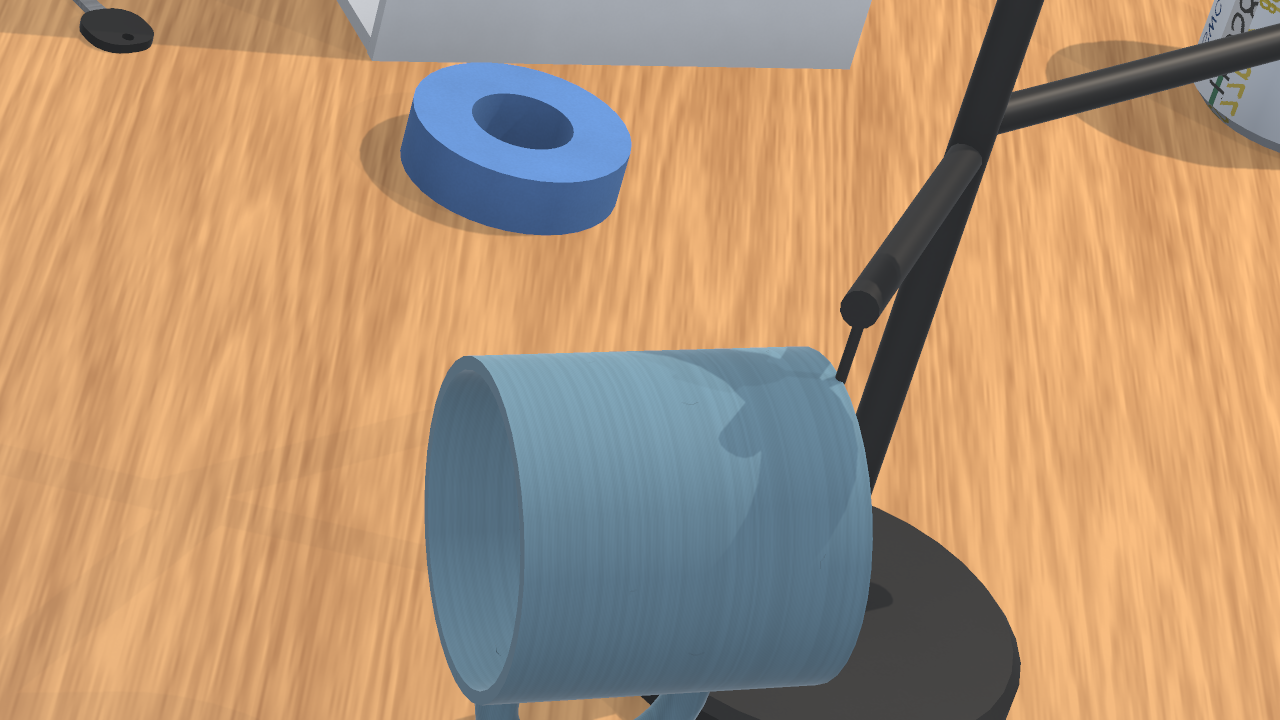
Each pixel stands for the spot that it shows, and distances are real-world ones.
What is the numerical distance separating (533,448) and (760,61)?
1.598ft

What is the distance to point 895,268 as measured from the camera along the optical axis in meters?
0.804

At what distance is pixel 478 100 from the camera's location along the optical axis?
113.6 cm

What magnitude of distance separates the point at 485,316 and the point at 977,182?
219mm

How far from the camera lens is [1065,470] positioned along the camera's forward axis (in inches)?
42.51

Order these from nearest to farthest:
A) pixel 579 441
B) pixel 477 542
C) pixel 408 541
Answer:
pixel 579 441 → pixel 477 542 → pixel 408 541

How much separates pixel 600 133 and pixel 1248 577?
0.241 meters

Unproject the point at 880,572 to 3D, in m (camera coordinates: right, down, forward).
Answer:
(0.064, 0.057, 0.988)

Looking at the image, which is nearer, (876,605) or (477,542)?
(477,542)

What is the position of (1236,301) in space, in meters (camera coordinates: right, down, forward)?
(0.192, -0.019, 1.189)

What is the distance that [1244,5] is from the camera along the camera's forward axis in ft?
4.163

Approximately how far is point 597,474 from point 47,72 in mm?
405

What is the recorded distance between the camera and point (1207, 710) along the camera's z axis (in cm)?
99.8

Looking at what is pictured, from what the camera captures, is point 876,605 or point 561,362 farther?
point 876,605

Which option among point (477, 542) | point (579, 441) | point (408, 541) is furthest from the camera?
point (408, 541)

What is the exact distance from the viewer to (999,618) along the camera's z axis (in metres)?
0.984

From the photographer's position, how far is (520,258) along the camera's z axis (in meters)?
1.102

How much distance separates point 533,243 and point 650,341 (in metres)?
0.054

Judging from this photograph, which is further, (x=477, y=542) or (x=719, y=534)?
(x=477, y=542)

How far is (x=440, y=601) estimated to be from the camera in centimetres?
82.9

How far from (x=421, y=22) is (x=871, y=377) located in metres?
0.302

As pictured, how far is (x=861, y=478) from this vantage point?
79.1cm

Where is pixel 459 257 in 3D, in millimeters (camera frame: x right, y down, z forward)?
(-53, -30, 1094)
